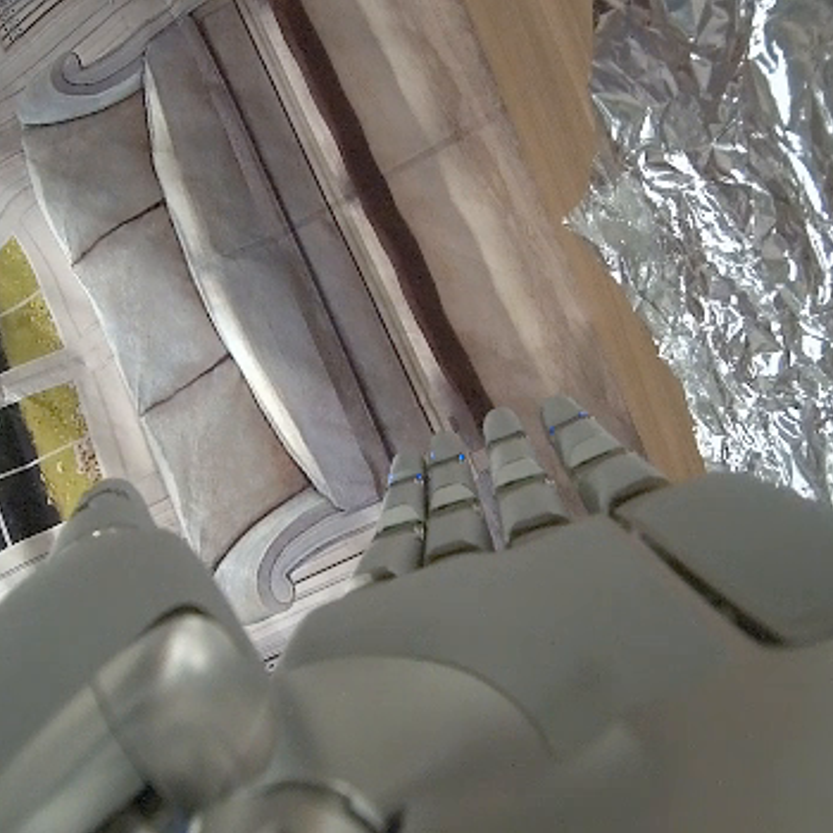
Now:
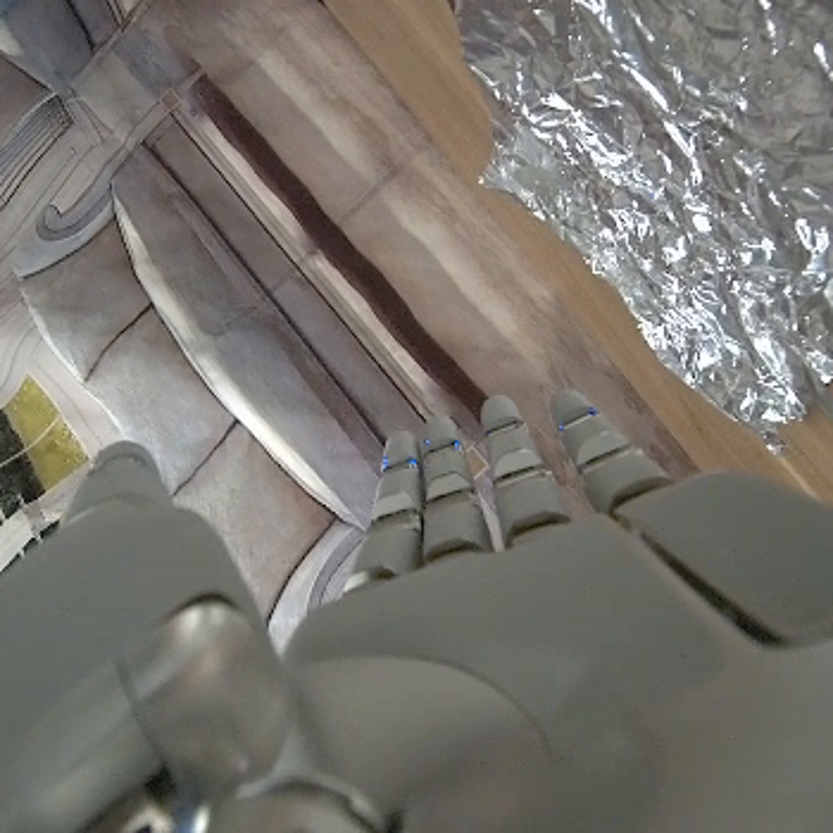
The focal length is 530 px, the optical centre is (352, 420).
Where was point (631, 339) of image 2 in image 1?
[660, 398]
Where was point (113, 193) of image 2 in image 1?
[145, 61]
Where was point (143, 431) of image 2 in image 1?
[128, 336]
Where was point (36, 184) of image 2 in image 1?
[61, 23]
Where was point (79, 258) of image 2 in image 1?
[93, 123]
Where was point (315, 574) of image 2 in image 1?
[275, 533]
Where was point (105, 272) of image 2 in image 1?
[120, 148]
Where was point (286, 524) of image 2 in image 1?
[257, 476]
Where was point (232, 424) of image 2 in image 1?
[223, 357]
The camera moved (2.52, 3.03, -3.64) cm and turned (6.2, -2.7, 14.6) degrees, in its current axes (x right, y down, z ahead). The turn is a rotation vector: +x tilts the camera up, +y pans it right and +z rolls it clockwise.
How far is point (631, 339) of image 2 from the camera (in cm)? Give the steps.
Match in image 1: (660, 398)
Lens distortion: small
Corrected for the turn = (660, 398) rotated by (-6.2, 2.7, -14.6) degrees = (683, 373)
Shift in x = 683 - 631 = 52 px
Pixels from centre = 683 - 352 = 331 px
Depth = (focal length · move right - pixels from centre · move ahead) / shift = (530 · 2.52 - 331 · (-3.64)) / 52 = (1335.6 - (-1204.84)) / 52 = 2540.44 / 52 = 48.9 cm
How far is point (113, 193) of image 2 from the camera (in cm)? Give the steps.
Match in image 1: (145, 61)
Lens distortion: small, but non-square pixels can throw off triangulation
Depth by eye ≈ 74.5 cm
